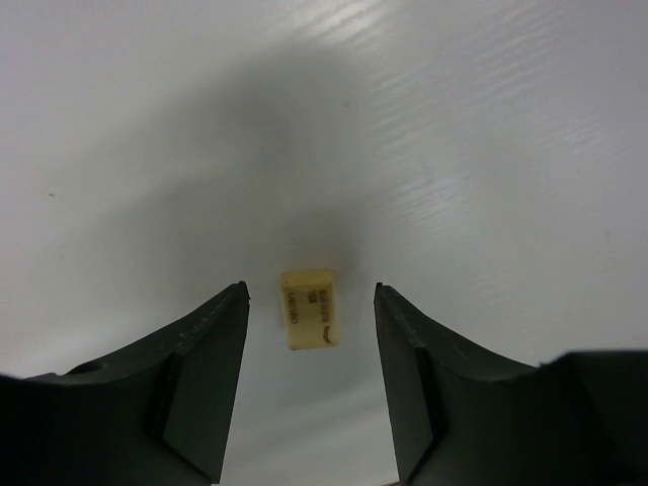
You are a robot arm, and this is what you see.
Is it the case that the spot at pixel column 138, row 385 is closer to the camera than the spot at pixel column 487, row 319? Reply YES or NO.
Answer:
YES.
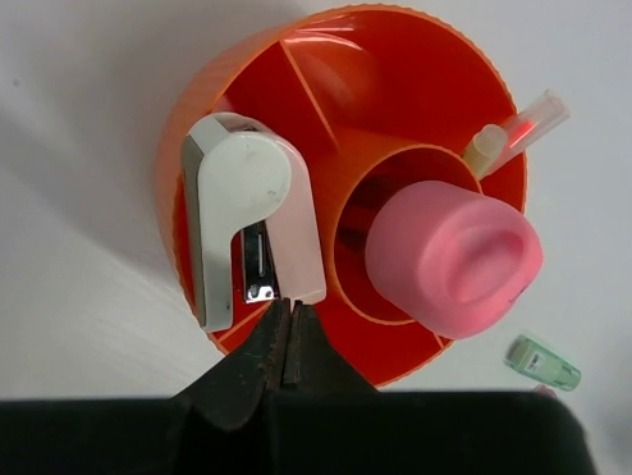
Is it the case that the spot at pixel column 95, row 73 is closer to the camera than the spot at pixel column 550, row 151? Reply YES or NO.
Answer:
YES.
